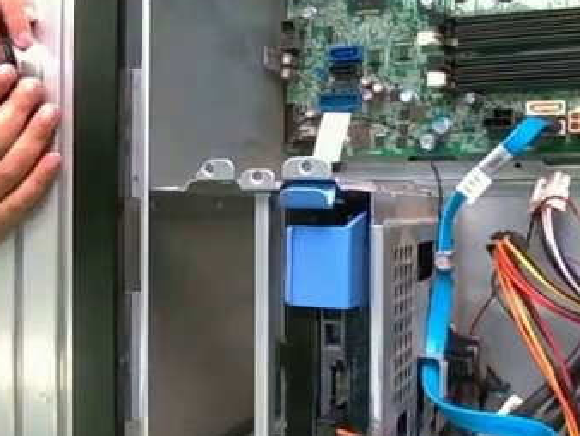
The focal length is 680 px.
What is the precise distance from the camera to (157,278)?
27.6 centimetres

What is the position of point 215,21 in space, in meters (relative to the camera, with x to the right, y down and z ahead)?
(-0.034, -0.092, 0.317)

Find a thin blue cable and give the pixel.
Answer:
[447, 302]

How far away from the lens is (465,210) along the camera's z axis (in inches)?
13.45

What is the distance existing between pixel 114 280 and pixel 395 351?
9.9 centimetres

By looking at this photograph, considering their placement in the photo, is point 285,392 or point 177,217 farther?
point 177,217

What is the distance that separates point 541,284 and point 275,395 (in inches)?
4.59

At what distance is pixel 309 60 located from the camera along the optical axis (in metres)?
0.366

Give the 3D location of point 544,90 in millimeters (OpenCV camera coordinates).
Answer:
(121, -61, 314)

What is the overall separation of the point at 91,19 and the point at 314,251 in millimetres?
109

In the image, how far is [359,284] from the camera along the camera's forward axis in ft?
0.713

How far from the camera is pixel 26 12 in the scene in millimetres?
466

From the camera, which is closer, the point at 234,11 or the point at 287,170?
the point at 287,170

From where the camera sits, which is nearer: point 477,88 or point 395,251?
point 395,251

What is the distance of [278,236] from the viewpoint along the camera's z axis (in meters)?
0.230

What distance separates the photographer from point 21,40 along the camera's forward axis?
464 millimetres

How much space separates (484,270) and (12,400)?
0.345 m

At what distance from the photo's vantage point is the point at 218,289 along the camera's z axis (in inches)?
12.64
